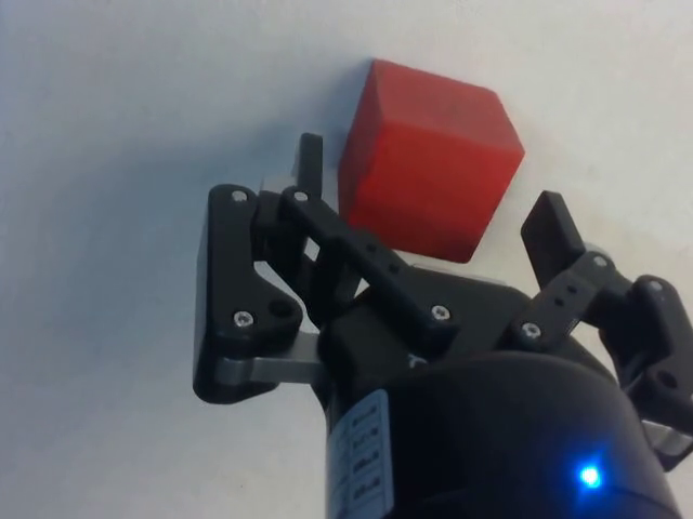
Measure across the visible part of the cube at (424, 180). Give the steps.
Real size ≈ 6.6 cm
Edge pixels: (401, 250), (457, 81)
Apparent size = √((457 - 401)² + (250 - 81)²) = 178 px
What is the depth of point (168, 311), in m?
0.320
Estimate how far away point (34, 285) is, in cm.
30.8
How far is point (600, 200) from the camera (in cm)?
28.5
